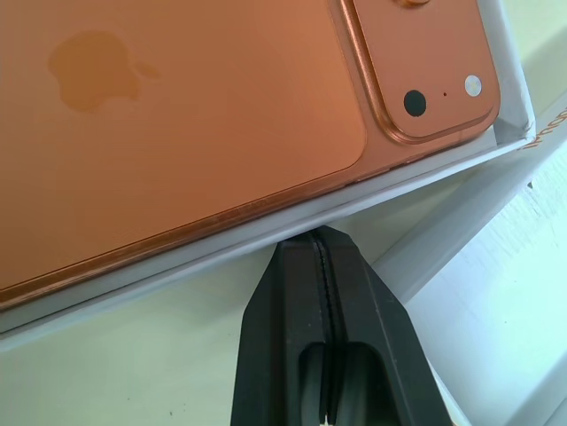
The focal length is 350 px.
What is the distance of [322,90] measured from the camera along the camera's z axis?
0.271 ft

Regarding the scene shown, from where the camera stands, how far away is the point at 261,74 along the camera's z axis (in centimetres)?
7.9

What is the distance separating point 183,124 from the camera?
0.249ft

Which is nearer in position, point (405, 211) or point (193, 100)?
point (193, 100)

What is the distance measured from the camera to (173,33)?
0.249ft

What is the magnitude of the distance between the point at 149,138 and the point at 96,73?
1.7 centimetres

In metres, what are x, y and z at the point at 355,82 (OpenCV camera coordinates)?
(0.019, -0.032, 0.085)

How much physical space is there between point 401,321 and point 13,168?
0.268ft

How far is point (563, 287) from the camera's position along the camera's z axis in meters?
0.122

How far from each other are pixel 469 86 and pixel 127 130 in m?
0.086

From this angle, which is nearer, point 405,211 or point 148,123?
point 148,123

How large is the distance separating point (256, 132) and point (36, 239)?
5.1 cm

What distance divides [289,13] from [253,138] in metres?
0.031

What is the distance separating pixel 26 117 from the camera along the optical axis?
7.0cm

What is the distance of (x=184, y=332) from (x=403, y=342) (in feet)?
0.216

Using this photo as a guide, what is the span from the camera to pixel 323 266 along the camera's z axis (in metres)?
0.075

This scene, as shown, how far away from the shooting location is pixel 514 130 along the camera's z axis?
0.336ft

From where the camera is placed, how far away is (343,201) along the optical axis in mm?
86

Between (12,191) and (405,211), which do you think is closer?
(12,191)

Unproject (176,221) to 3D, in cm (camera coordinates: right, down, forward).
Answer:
(-2.2, 0.2, 7.5)

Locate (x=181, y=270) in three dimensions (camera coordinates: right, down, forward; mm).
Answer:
(-21, 13, 77)
